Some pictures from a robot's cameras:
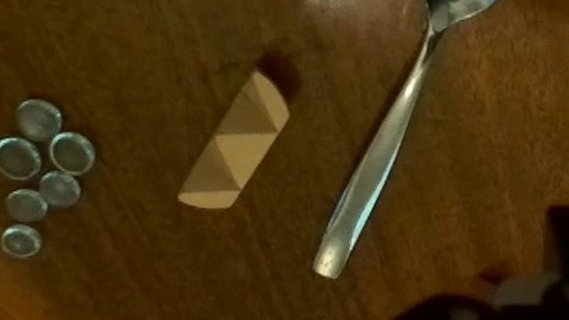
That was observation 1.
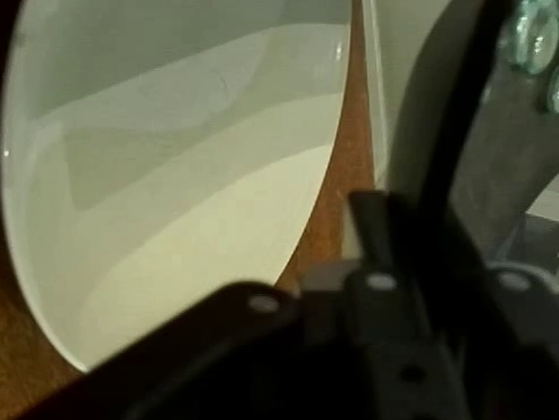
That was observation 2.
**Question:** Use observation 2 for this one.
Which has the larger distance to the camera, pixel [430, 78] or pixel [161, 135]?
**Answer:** Pixel [161, 135] is further.

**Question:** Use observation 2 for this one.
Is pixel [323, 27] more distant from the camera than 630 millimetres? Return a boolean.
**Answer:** false

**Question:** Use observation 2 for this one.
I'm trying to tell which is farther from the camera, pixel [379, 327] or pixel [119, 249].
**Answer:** Pixel [119, 249], I'd say.

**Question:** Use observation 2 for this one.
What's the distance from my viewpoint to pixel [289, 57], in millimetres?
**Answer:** It's about 380 millimetres away.

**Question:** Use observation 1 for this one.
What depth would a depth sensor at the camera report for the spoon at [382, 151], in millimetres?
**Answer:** 387 millimetres.

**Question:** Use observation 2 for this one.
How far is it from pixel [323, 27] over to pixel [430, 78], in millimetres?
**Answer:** Looks like 220 millimetres.

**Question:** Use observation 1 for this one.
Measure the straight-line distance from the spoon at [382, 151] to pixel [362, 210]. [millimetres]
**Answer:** Estimated: 35 millimetres.

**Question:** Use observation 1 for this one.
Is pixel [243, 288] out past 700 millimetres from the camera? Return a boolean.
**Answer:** false

